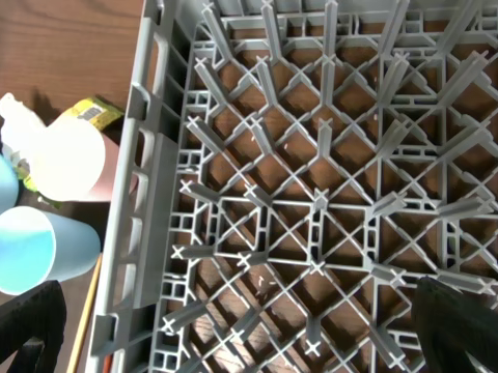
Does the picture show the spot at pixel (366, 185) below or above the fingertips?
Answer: Above
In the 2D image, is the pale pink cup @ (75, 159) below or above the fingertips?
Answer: Above
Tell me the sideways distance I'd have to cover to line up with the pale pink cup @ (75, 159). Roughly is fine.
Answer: Left by 6 inches
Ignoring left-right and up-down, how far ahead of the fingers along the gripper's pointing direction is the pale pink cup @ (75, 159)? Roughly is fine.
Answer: 8 inches
